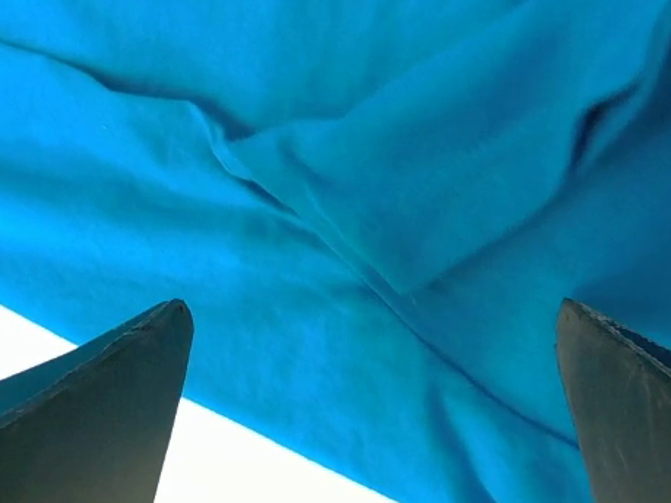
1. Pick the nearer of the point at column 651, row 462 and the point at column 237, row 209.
point at column 651, row 462
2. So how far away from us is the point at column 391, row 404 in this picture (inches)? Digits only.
7.0
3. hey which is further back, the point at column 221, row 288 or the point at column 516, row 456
point at column 221, row 288
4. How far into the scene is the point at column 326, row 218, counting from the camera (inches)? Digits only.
6.7
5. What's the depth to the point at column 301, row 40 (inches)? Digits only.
6.8
